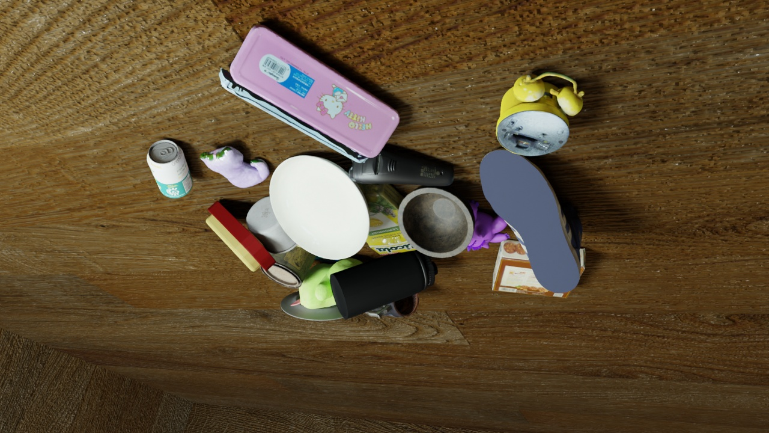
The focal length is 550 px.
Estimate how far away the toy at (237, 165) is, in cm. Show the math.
Edge pixels: (201, 153), (265, 179)
True size parallel to the image plane ≈ 10.8 cm
Size in pixels = √((265 − 201)² + (179 − 153)²) = 69 px
Depth = focal length × true size ÷ size in pixels = 550 × 10.8 ÷ 69 = 86.1 cm
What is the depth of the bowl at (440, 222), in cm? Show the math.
Edge pixels: (398, 222), (473, 222)
True size parallel to the image plane ≈ 11.8 cm
Size in pixels = 473 − 398 = 75 px
Depth = focal length × true size ÷ size in pixels = 550 × 11.8 ÷ 75 = 86.5 cm
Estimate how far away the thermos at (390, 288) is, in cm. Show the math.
Edge pixels: (334, 298), (434, 263)
True size parallel to the image plane ≈ 19.5 cm
Size in pixels = √((434 − 334)² + (298 − 263)²) = 106 px
Depth = focal length × true size ÷ size in pixels = 550 × 19.5 ÷ 106 = 101.2 cm
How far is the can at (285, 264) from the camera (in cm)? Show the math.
Edge pixels: (270, 254), (307, 276)
True size parallel to the image plane ≈ 8.5 cm
Size in pixels = √((307 − 270)² + (276 − 254)²) = 43 px
Depth = focal length × true size ÷ size in pixels = 550 × 8.5 ÷ 43 = 108.7 cm
